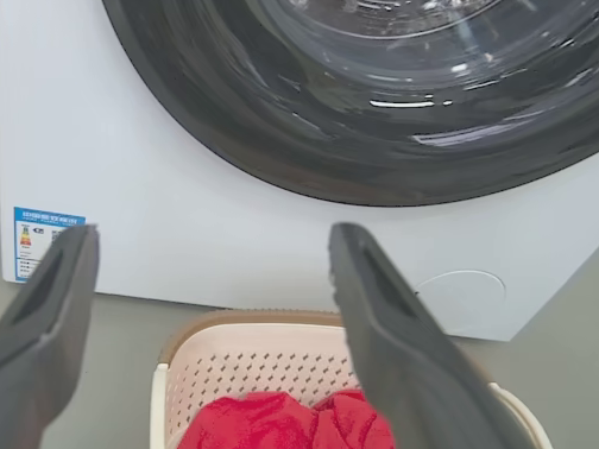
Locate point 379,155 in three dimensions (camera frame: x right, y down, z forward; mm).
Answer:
(68, -61, 519)

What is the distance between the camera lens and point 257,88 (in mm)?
466

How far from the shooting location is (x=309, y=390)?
619 mm

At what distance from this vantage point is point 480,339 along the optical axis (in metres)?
0.779

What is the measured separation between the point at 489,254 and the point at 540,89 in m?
0.209

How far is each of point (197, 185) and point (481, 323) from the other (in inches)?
16.23

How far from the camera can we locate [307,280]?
662mm

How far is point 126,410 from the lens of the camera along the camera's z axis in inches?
22.85

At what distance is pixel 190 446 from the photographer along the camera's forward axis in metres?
0.577

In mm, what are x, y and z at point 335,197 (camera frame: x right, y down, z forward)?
(31, -25, 538)

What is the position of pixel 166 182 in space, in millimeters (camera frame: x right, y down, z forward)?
(-126, -40, 542)

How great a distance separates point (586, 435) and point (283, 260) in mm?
432

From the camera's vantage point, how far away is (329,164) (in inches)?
20.28

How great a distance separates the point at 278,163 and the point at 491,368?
1.452 ft

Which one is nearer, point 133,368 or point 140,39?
point 140,39

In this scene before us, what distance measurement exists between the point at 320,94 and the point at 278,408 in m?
0.314

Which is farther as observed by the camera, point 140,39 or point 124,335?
point 124,335

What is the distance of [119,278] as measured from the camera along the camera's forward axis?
0.638 meters

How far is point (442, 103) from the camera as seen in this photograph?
51.6 cm

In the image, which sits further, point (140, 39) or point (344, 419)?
point (344, 419)

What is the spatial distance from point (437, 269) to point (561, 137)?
0.200 metres
